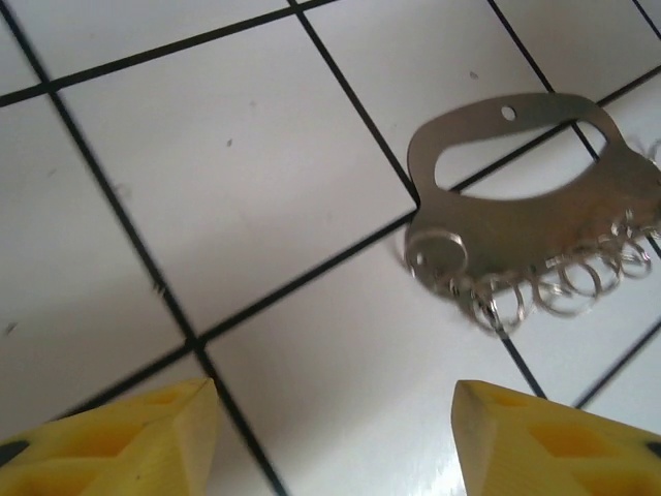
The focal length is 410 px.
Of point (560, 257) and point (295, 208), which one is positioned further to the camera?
point (560, 257)

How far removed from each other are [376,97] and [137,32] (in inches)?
3.73

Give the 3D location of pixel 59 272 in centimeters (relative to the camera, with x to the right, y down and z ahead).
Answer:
(-8.3, 0.7, 12.5)

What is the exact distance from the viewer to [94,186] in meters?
0.133

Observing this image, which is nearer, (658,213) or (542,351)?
(542,351)

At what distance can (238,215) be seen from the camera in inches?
5.67

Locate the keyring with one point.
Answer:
(527, 222)

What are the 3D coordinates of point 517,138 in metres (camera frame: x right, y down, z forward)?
(0.087, -0.051, 0.187)

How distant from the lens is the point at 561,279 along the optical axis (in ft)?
0.573

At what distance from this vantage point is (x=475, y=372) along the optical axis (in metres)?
0.154

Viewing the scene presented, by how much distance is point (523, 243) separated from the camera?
173mm

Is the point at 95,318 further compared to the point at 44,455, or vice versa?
the point at 95,318

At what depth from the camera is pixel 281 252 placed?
5.71 inches

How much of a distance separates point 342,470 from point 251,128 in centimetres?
12.4

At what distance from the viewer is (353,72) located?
0.562 ft

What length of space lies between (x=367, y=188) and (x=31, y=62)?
125mm

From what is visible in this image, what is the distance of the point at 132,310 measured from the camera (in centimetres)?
12.8
